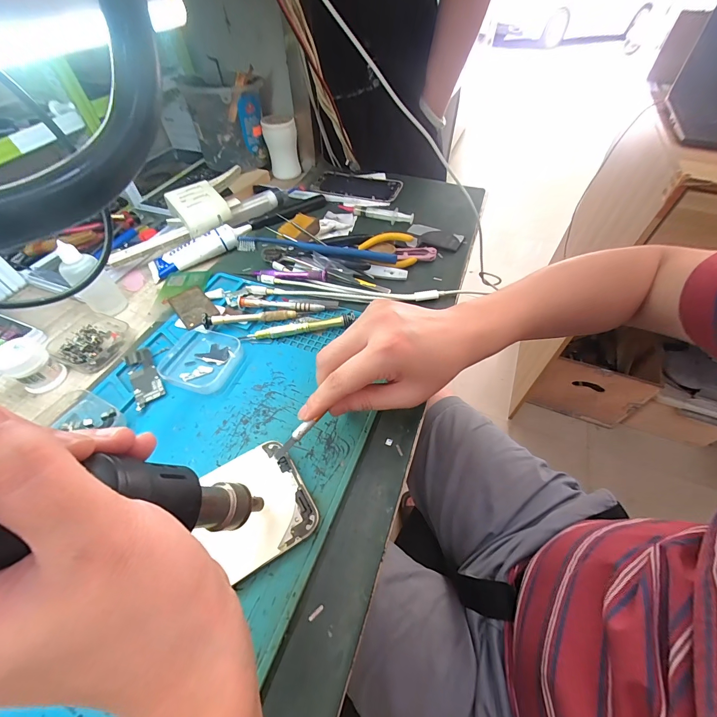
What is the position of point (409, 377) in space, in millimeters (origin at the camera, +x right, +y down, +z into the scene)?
(36, 14, 233)

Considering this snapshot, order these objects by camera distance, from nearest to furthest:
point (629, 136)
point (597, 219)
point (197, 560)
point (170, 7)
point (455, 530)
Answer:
point (197, 560)
point (170, 7)
point (455, 530)
point (629, 136)
point (597, 219)

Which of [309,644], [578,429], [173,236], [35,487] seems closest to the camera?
[35,487]

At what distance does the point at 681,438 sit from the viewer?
1030mm

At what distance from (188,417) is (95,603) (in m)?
0.202

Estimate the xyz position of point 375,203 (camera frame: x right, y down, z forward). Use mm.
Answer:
(26, -240, 508)

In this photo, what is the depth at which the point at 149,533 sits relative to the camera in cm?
11.2

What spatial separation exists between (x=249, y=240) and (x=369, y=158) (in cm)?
39.1

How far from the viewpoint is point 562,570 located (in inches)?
12.15

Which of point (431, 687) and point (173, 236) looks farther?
point (173, 236)

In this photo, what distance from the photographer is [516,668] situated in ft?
0.996

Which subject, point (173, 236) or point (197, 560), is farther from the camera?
point (173, 236)

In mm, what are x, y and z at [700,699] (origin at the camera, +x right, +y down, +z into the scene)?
(188, 188, 181)

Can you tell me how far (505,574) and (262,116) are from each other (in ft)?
2.384

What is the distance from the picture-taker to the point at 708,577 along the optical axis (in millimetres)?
211

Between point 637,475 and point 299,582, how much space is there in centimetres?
115.5

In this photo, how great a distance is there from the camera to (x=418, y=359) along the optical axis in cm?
22.6

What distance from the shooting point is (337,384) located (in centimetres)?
23.1

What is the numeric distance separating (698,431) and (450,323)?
4.060 ft

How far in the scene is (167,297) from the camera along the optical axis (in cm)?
37.6

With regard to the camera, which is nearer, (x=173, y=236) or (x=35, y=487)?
(x=35, y=487)

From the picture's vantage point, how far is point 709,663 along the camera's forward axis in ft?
0.611

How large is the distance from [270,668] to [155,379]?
0.785 feet
